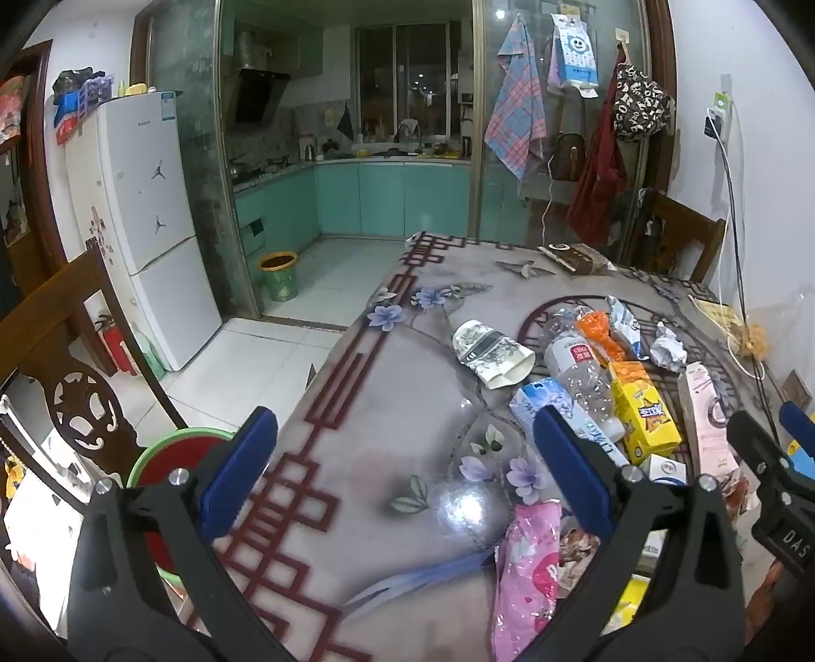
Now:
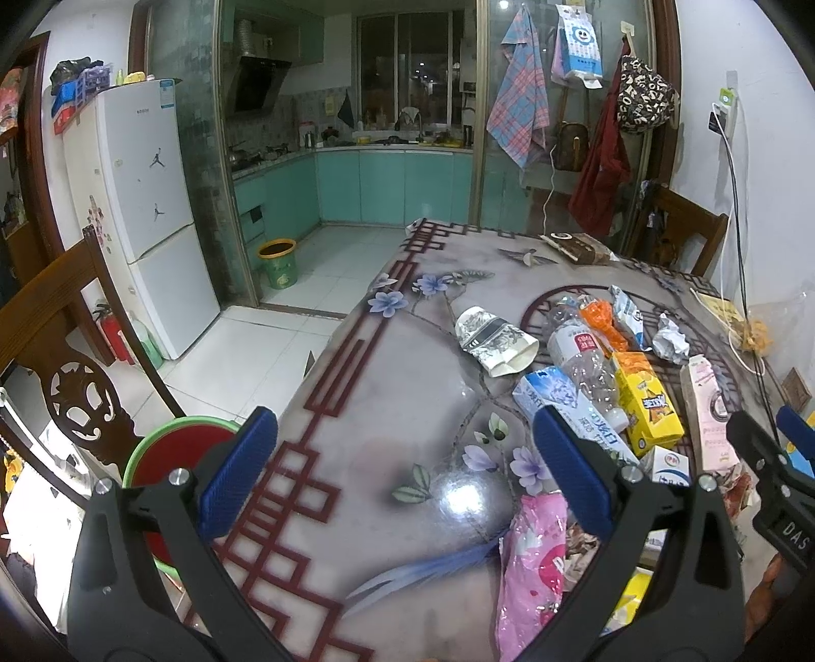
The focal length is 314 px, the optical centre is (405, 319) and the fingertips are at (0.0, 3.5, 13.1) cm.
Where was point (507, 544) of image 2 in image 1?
[502, 552]
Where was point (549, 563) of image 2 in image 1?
[543, 570]
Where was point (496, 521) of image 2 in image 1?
[492, 530]
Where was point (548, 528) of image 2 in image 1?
[542, 536]
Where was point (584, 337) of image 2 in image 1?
[580, 348]
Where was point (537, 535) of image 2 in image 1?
[531, 543]
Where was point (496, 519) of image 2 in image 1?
[492, 528]
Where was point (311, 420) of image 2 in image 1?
[311, 432]
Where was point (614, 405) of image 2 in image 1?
[610, 414]
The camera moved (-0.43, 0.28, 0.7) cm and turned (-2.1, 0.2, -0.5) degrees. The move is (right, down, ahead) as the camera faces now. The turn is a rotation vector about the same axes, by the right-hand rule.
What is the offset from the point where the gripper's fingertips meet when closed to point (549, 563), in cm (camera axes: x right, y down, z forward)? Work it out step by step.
Match in image 1: (543, 570)
Lens distortion: too large to triangulate
Depth ≈ 13.6 cm
Right of the camera ≈ 9.0 cm
Down from the camera ≈ 15.3 cm
Offset = (right, down, depth) - fingertips = (9.0, 15.3, 13.6) - (0.0, 3.5, 13.1) = (9.0, 11.8, 0.5) cm
Between the fingers? no
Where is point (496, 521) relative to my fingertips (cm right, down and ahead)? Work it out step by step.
Match in image 1: (492, 530)
Lens distortion: too large to triangulate
Depth ≈ 21.4 cm
Right of the camera ≈ 7.5 cm
Down from the camera ≈ 16.8 cm
Offset = (right, down, depth) - fingertips = (7.5, 16.8, 21.4) - (0.0, 3.5, 13.1) = (7.5, 13.3, 8.3) cm
Between the fingers? no
